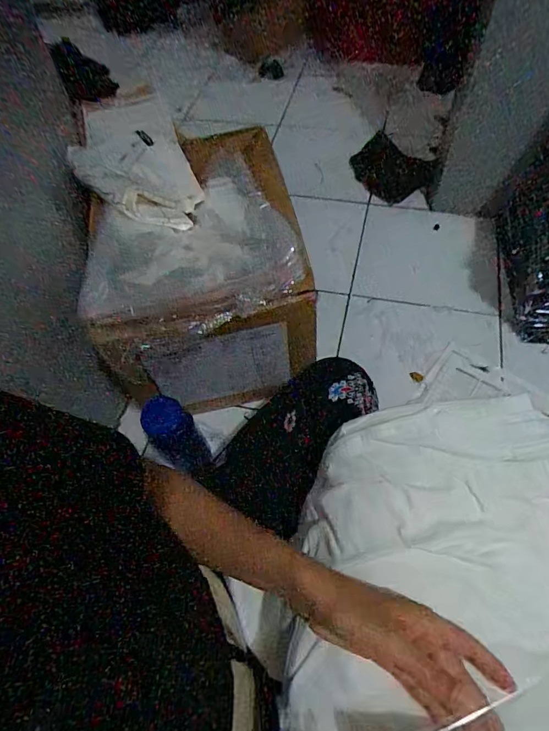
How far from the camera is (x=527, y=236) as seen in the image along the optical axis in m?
0.774

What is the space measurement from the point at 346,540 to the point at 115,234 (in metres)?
0.507

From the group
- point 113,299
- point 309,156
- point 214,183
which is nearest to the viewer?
point 113,299

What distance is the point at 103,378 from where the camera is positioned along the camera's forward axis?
57.8 cm

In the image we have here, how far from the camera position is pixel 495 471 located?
37.7 cm

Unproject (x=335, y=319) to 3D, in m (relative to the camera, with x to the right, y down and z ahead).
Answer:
(0.134, -0.102, 0.925)

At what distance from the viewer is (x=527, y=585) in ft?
1.127

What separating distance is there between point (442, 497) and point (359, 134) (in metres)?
0.944

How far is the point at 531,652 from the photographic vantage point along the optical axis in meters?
0.325

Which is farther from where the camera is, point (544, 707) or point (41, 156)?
point (41, 156)

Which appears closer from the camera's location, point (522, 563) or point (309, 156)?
point (522, 563)

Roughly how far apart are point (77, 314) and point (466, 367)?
2.171 feet

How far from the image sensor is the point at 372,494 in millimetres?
398

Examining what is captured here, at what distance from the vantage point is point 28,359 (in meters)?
0.539

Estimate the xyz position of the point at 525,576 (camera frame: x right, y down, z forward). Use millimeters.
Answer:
(206, 173, 346)

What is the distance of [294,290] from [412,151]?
67.4cm

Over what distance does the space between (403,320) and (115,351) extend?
21.87 inches

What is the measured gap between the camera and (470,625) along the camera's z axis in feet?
1.101

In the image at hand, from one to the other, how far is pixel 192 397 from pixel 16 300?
1.003 feet

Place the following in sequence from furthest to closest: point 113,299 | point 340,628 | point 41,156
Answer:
point 41,156 > point 113,299 > point 340,628

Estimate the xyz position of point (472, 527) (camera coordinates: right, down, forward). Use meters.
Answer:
(0.171, 0.140, 0.364)

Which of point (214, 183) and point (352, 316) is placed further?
point (352, 316)

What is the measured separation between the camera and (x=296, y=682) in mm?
345
